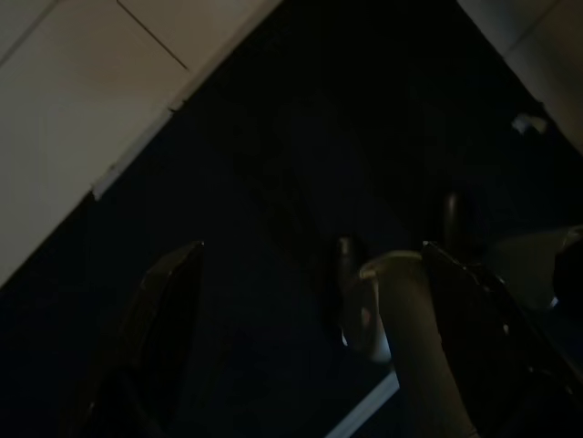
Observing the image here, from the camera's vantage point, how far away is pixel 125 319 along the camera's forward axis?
0.241 feet

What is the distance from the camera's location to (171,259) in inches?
3.57

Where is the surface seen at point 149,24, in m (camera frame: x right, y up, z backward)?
(-0.232, 0.310, -0.591)

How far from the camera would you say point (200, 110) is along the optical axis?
61.8cm

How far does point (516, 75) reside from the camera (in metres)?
0.634

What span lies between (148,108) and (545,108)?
0.676 m

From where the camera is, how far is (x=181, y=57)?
1.973 feet

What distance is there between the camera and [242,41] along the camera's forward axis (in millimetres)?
606

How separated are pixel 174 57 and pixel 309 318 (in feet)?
1.589

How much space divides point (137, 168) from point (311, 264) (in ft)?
1.102

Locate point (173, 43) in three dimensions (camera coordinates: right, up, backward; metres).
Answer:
(-0.197, 0.282, -0.599)

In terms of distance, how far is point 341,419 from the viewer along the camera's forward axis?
0.665 m

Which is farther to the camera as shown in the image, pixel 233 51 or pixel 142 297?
pixel 233 51

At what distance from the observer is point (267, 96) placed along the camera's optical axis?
0.610m

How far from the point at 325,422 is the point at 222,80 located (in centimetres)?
61.7

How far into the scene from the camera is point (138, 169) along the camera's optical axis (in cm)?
62.6

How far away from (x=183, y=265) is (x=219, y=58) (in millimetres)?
597

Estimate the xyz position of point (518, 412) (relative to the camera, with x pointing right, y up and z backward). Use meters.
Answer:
(0.041, -0.035, -0.067)

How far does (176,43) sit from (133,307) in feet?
2.046

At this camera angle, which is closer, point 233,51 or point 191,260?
point 191,260
